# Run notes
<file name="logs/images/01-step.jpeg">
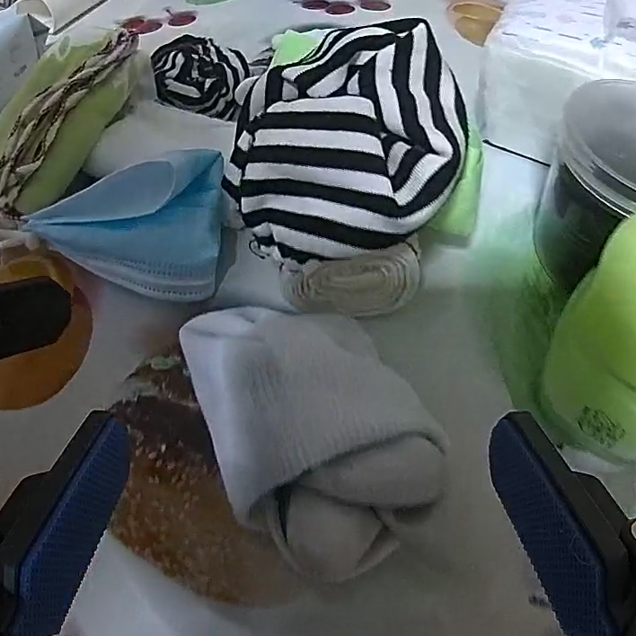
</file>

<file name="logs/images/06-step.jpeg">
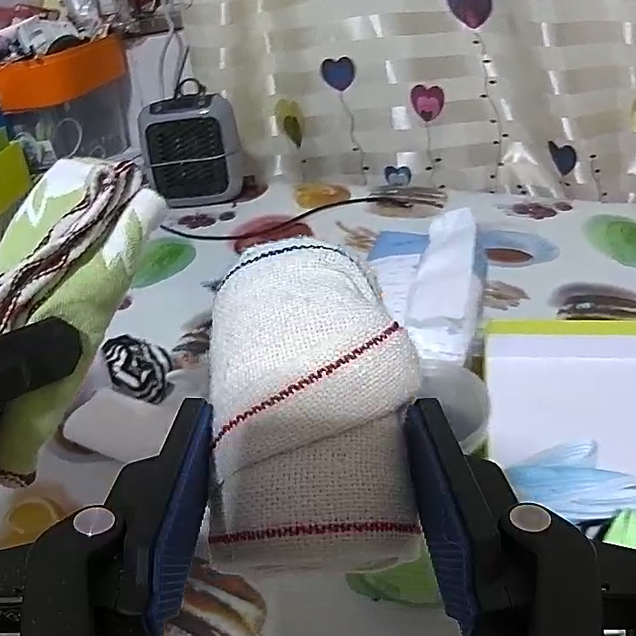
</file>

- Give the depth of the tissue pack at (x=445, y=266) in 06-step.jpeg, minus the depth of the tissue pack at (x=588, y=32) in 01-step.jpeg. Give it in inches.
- 6.4 inches
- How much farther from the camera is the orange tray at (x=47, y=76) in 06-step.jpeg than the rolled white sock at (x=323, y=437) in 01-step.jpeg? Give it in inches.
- 23.9 inches
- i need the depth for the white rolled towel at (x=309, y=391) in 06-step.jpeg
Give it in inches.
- 4.2 inches
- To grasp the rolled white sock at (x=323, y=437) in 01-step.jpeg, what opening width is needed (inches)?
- 2.1 inches
